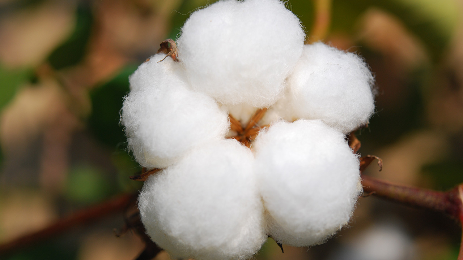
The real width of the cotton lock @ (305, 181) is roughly 3 centimetres.
